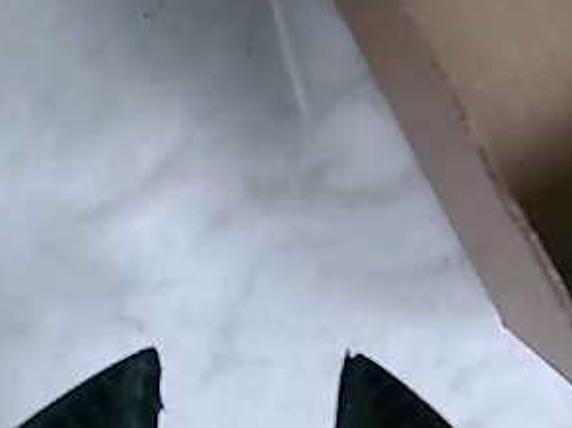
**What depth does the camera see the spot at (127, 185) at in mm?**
165 mm

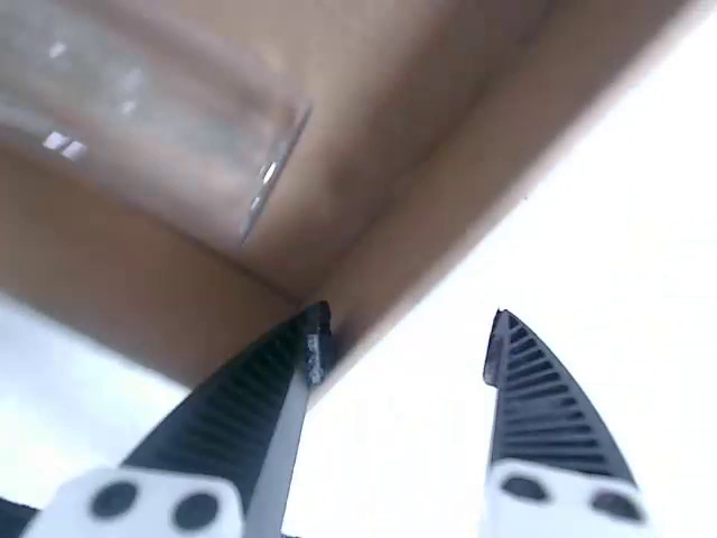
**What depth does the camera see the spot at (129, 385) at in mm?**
202 mm

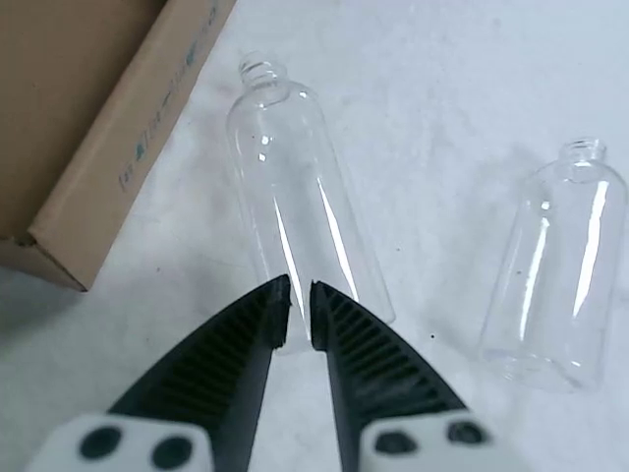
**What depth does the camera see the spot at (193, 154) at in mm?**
186 mm

